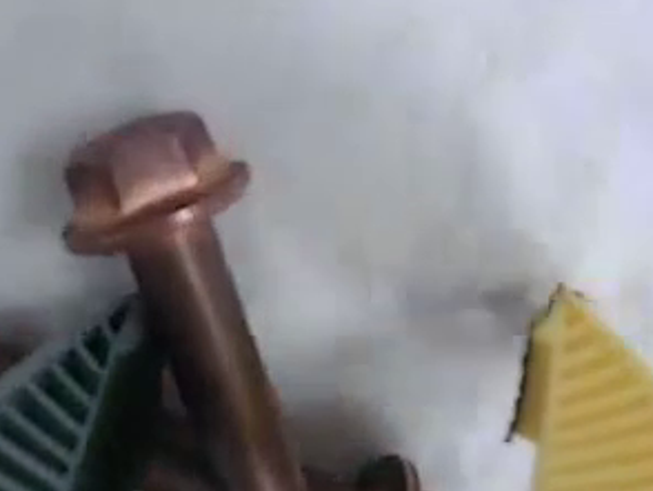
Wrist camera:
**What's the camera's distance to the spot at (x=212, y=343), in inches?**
4.4

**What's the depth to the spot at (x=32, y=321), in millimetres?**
128

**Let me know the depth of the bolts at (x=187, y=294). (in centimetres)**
11.0

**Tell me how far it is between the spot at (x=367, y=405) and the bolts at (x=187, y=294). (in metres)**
0.041

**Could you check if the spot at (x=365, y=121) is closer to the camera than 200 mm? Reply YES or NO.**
YES

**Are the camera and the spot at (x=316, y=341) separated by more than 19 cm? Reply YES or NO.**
NO

